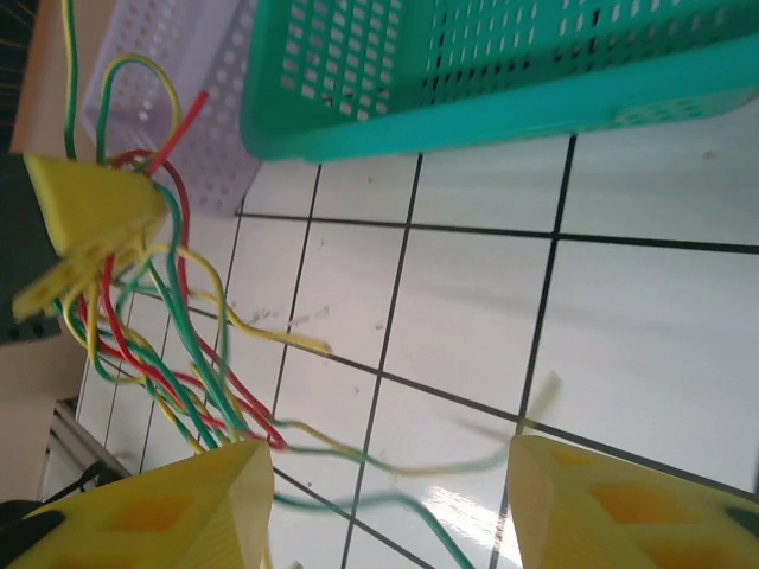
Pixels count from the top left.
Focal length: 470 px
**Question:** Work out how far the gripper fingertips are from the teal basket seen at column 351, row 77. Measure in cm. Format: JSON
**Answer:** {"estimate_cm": 26.7}

